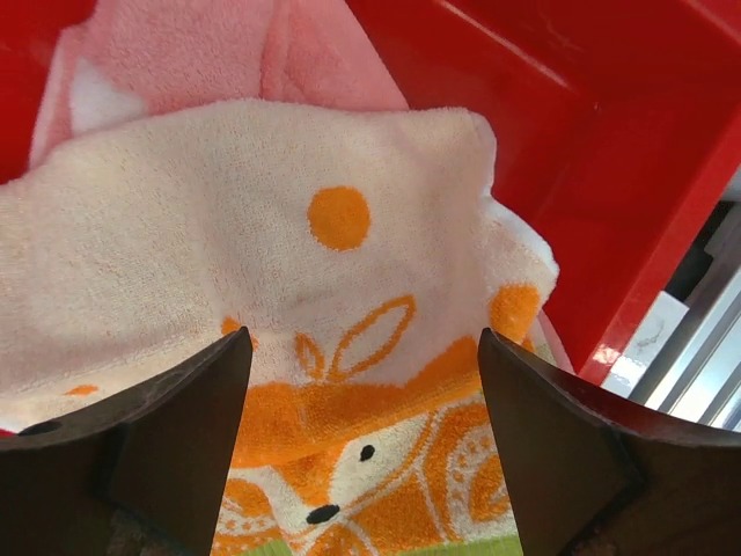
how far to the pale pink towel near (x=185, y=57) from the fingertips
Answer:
Approximately 114 mm.
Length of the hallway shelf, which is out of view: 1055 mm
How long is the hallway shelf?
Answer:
1055 mm
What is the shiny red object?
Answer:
A bin or tray
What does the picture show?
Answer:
A gripper's two dark fingers are over soft cloths, one with an orange fox design, in a shiny red container.
